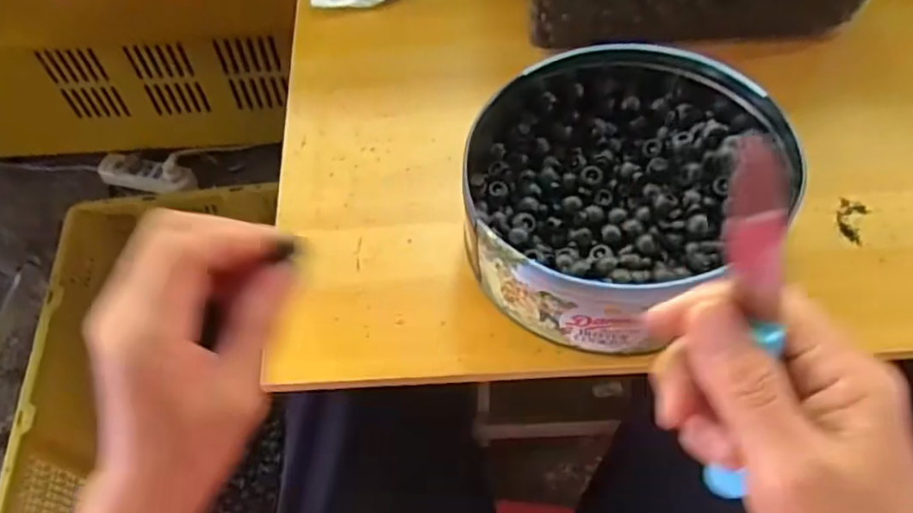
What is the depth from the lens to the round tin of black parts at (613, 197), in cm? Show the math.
Opposite edges: (462, 197), (802, 197)
True size across the view ≈ 21.7 cm
Size in the image = 802 − 462 = 340 px
Focal length ≈ 620 px
Distance from the camera = focal length × true size ÷ size in the image = 620 × 21.7 ÷ 340 = 39.6 cm
